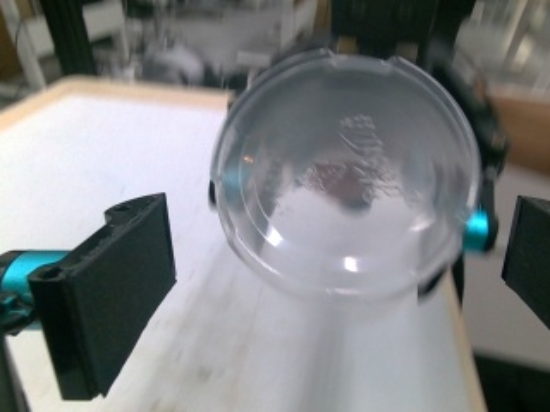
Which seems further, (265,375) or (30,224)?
(30,224)

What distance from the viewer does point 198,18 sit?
364.2 cm

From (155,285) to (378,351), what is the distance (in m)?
0.203

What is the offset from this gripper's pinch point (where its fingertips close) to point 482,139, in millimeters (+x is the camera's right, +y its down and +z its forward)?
(65, -34, 32)

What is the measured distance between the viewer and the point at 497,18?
11.686 feet

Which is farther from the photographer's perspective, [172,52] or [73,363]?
[172,52]

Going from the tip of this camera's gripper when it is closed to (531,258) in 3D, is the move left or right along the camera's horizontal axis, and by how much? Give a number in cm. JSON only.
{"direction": "right", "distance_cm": 4.5}

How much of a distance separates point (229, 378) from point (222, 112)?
0.399 m

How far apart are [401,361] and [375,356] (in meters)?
0.018

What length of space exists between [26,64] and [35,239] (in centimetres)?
196.7

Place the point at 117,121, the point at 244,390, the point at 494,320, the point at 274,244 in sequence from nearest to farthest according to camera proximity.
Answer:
the point at 274,244 < the point at 244,390 < the point at 117,121 < the point at 494,320

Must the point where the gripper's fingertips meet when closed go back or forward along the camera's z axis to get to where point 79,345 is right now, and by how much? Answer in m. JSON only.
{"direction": "back", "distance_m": 0.045}

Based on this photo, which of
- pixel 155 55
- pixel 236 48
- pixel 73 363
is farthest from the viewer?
pixel 236 48

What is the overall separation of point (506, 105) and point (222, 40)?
3160 millimetres

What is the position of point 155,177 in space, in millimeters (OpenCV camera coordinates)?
(-125, -30, 406)

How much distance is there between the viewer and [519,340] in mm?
998

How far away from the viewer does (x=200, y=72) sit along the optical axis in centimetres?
193.2

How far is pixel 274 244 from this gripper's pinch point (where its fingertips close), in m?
0.025

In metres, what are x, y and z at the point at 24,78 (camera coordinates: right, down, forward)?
(-1.347, -0.694, 2.117)

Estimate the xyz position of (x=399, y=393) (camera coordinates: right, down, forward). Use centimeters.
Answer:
(7.8, 11.8, 22.7)

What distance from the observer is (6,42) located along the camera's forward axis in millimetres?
2101

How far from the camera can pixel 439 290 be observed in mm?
296

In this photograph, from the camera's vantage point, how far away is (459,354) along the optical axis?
9.91 inches

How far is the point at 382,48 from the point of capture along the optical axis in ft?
0.551

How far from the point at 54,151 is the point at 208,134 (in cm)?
17.4

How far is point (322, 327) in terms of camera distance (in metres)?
0.265

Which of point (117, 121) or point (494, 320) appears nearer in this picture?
point (117, 121)
